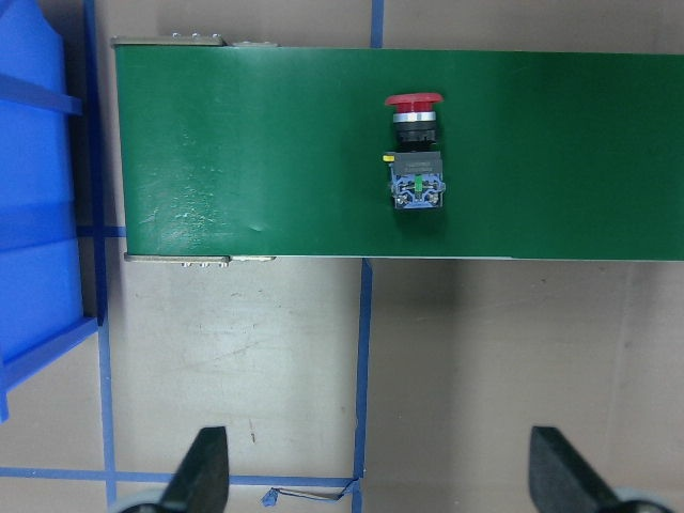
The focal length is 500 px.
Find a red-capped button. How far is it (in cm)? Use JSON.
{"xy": [417, 102], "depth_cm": 35.2}
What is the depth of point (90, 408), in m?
0.468
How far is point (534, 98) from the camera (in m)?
0.360
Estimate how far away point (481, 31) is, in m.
0.415
